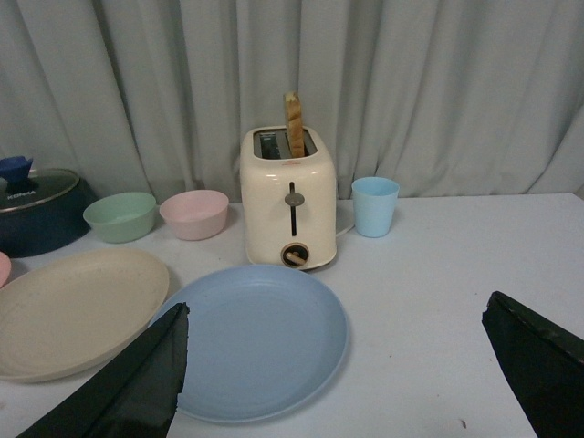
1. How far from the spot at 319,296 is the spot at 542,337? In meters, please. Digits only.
0.399
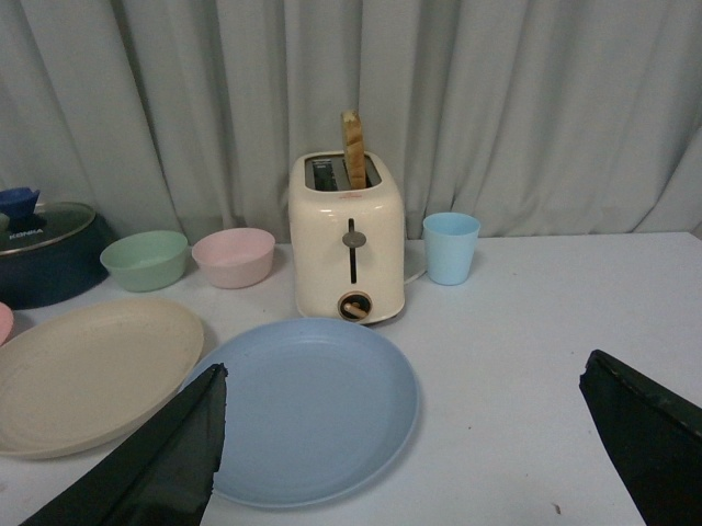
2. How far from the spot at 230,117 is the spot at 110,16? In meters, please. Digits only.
0.182
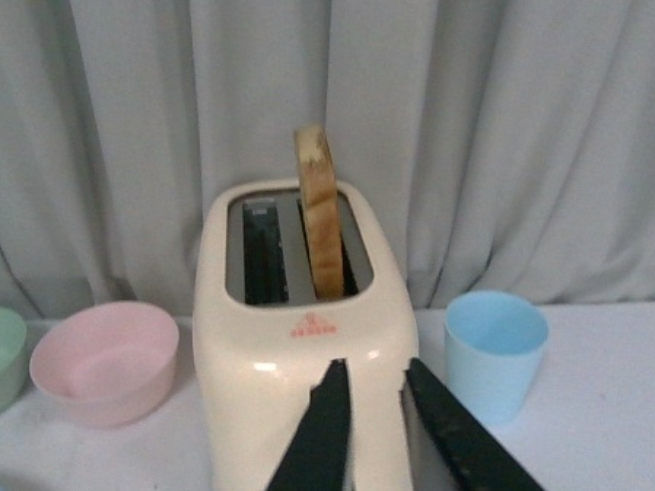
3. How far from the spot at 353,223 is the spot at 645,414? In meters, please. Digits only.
0.285
